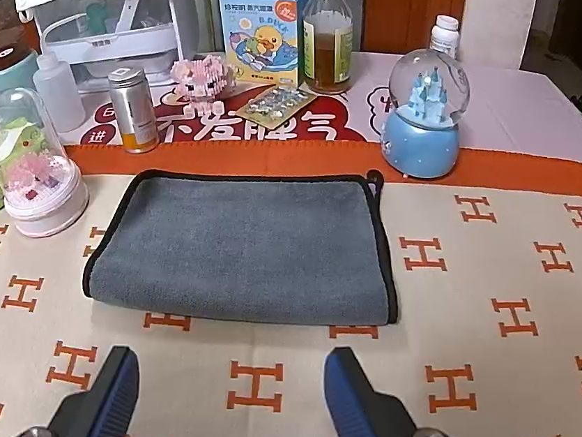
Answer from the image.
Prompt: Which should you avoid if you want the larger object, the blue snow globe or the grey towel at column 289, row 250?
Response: the blue snow globe

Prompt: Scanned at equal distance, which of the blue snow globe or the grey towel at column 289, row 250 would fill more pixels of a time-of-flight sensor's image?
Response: the grey towel

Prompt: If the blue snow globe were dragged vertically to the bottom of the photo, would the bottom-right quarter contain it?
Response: yes

